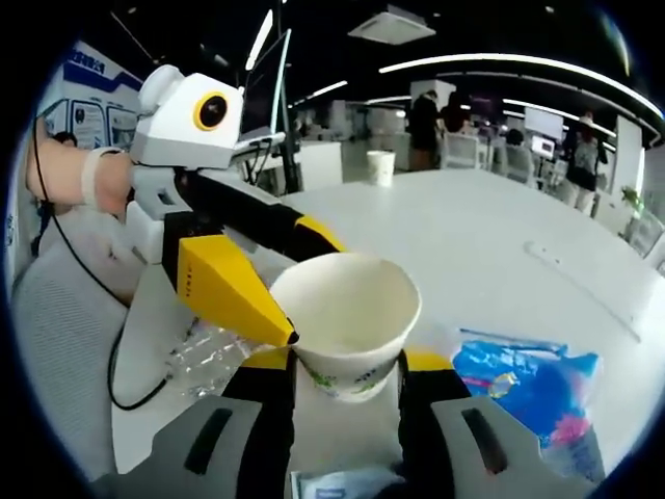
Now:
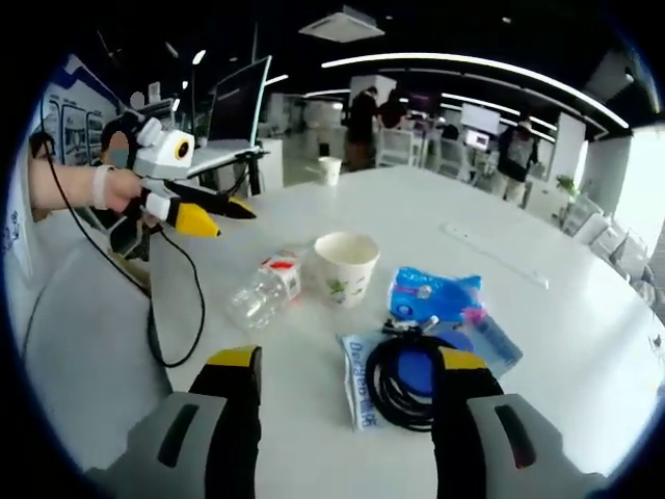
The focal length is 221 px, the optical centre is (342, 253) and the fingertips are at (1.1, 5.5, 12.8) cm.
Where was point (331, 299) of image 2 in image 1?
[318, 389]
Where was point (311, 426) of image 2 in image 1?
out of view
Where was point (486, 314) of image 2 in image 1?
[589, 428]
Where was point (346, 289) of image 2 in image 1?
[336, 386]
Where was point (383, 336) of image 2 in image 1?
[393, 480]
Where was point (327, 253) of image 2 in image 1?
[311, 300]
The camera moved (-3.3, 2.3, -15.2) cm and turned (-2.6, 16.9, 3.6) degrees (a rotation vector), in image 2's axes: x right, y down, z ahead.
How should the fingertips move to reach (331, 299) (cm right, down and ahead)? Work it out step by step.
In image 1: (318, 389)
Lens distortion: too large to triangulate
Depth by eye ≈ 27.1 cm
Right of the camera ≈ -1.3 cm
Down from the camera ≈ 5.8 cm
Offset = (right, down, depth) - fingertips = (-1.3, 5.8, 27.1) - (1.1, 5.5, 12.8) = (-2.4, 0.3, 14.3) cm
Is that point where the fingertips would close? no
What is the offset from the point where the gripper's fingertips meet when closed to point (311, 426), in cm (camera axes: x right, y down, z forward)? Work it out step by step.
In image 1: out of view, so can't triangulate
Depth by eye ≈ 15.3 cm
Right of the camera ≈ -2.9 cm
Down from the camera ≈ 15.7 cm
Offset = (right, down, depth) - fingertips = (-2.9, 15.7, 15.3) - (1.1, 5.5, 12.8) = (-4.0, 10.2, 2.5) cm
Is that point where the fingertips would close? no
